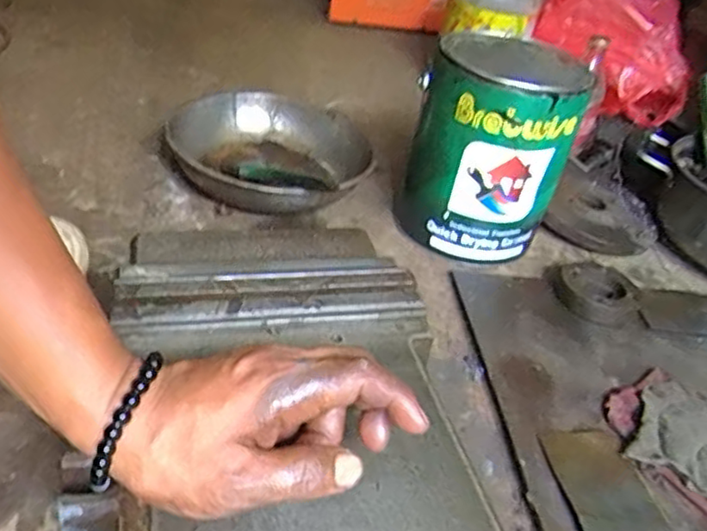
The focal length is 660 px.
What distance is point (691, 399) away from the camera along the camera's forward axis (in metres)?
0.589

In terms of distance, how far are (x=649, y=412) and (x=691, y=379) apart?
0.286ft

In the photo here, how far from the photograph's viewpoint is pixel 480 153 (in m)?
0.664

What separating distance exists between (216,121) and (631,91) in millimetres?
624

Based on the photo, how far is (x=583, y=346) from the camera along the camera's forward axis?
643mm

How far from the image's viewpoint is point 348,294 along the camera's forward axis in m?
0.435

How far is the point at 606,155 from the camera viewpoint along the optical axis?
3.171ft

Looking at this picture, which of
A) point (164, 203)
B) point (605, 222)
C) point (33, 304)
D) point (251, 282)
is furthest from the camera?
point (605, 222)

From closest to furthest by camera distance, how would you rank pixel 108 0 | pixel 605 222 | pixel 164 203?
pixel 164 203 < pixel 605 222 < pixel 108 0

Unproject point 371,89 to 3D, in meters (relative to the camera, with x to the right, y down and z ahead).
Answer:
(0.037, -0.365, 1.376)

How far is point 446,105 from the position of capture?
682 millimetres

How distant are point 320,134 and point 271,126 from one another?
0.236ft

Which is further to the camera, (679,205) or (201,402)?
(679,205)

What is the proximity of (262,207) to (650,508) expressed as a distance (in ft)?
1.521

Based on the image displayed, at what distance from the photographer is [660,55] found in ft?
3.323

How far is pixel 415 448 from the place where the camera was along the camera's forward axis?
0.348 metres

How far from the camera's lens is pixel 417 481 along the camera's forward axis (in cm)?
33.4

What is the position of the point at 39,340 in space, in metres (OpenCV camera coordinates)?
(-0.130, 0.031, 0.269)

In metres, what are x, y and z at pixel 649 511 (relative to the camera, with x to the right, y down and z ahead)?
(0.217, 0.180, 0.495)

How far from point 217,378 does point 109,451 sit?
5.3cm

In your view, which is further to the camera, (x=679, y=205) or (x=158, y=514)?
(x=679, y=205)

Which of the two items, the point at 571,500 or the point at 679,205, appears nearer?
the point at 571,500

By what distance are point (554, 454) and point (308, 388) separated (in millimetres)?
308
